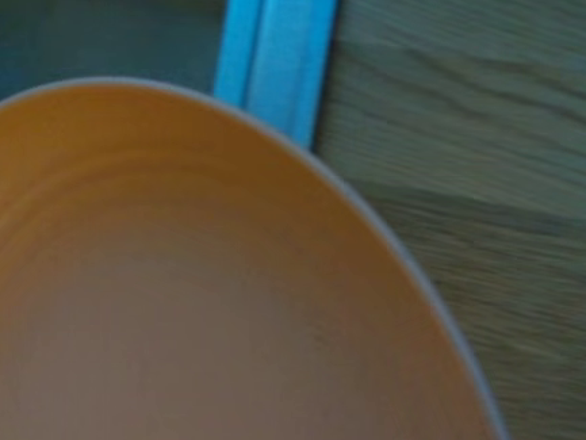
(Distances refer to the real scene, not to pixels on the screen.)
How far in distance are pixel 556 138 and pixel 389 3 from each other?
76 mm

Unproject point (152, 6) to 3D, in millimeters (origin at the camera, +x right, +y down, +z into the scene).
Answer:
(-77, -117, 445)

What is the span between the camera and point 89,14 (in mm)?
456

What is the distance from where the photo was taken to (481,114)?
0.906 ft

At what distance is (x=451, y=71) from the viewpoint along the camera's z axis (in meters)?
0.280

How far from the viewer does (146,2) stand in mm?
446

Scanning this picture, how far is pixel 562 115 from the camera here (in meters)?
0.269

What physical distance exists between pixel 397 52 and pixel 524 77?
45mm

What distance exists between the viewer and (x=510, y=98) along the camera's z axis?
0.898ft

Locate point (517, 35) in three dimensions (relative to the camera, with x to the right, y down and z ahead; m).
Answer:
(0.077, -0.063, 0.275)

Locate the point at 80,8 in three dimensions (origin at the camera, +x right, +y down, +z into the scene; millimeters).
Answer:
(-119, -119, 459)

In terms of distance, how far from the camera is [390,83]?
28.6 cm

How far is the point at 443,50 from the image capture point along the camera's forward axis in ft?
0.923

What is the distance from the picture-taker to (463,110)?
278 mm
